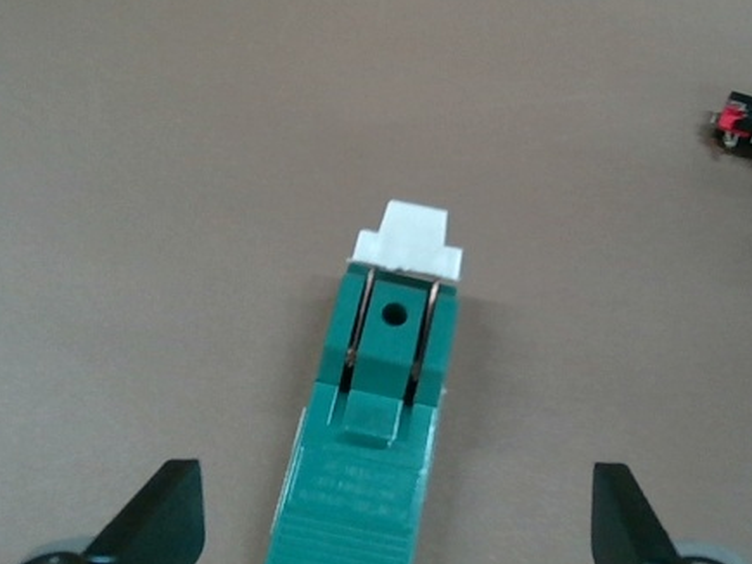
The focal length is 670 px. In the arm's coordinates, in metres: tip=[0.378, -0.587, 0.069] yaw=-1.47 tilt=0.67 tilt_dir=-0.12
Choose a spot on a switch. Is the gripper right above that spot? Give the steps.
Switch: pixel (374, 450)
Spot straight below the gripper: (382, 533)
Error right in the image ≈ -0.003 m
Error up in the image ≈ 0.024 m
Image right, in the arm's axes = (cos(yaw), sin(yaw)) = (cos(-1.47), sin(-1.47)) = (0.101, -0.995)
Image up, in the arm's axes = (-sin(yaw), cos(yaw)) = (0.995, 0.101)
Move = error right × image right + error up × image up = -0.003 × (0.101, -0.995) + 0.024 × (0.995, 0.101) = (0.024, 0.005) m
Goal = tip + move = (0.378, -0.587) + (0.024, 0.005) = (0.402, -0.582) m
Length of the move = √(0.024² + 0.005²) = 0.025 m
Lined up (within 0.02 m)? 0.025 ≥ 0.02, so no
